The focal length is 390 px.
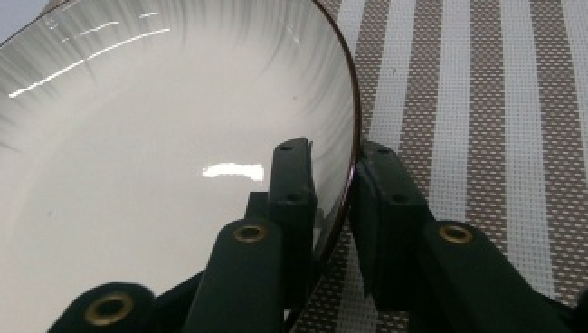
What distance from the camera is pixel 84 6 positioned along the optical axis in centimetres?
16.7

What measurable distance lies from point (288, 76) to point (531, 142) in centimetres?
8.3

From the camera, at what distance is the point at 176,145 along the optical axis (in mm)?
153

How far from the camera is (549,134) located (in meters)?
0.125

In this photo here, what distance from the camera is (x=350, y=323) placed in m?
0.111

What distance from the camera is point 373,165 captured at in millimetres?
87

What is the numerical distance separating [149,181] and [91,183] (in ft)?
0.096

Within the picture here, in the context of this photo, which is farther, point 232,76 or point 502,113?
point 232,76

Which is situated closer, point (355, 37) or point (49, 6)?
point (355, 37)

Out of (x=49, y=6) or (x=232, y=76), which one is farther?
(x=49, y=6)

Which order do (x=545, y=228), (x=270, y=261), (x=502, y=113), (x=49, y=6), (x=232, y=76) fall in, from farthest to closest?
(x=49, y=6), (x=232, y=76), (x=502, y=113), (x=545, y=228), (x=270, y=261)

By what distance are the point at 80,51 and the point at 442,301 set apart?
179mm

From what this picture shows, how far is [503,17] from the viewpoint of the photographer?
15.3 centimetres

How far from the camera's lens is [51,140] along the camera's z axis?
175mm

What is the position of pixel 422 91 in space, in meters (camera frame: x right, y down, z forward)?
(0.048, -0.028, 0.145)

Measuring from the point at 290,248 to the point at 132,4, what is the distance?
0.142 meters

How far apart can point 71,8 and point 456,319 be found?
18.6cm

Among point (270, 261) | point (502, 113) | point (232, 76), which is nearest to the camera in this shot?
point (270, 261)

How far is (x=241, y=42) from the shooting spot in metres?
0.156

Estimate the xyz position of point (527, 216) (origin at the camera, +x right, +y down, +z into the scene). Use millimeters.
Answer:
(69, 15, 114)

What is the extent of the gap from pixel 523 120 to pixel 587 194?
0.099 feet

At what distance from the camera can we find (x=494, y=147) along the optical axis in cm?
12.7

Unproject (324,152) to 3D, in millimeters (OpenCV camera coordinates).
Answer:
(9, -4, 109)
